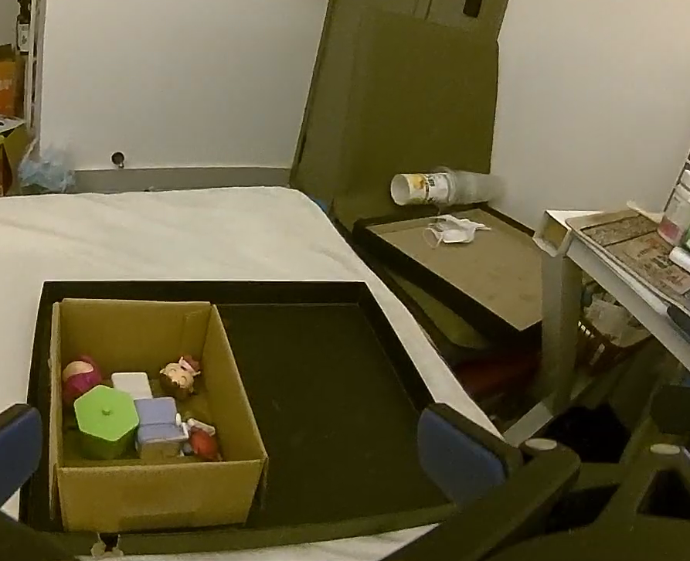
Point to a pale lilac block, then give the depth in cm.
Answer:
(160, 424), 46.4 cm

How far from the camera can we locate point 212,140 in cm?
192.7

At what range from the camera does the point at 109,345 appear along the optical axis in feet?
1.71

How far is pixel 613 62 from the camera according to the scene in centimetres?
98.3

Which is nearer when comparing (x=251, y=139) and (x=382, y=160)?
(x=382, y=160)

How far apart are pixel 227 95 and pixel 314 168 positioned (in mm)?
395

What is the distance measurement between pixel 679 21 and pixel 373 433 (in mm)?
885

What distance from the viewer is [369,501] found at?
0.52 metres

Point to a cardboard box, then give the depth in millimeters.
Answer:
(164, 486), 375 millimeters

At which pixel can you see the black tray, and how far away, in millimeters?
[318, 374], 648 millimeters

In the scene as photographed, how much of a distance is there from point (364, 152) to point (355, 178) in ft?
0.18

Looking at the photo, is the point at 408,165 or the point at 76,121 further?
the point at 76,121

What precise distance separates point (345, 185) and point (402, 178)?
0.12m

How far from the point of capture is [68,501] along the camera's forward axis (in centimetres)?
35.1

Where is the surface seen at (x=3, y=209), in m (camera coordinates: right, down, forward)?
(-0.506, -0.107, 0.748)

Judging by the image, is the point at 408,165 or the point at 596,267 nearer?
the point at 596,267

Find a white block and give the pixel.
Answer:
(133,383)

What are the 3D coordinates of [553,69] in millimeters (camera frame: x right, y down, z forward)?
(460, -438, 1115)

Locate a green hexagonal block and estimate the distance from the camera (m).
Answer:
[106,420], 0.439 m

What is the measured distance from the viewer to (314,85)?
6.432 feet

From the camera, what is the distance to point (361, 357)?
69.2cm

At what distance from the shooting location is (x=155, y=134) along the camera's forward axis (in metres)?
1.80
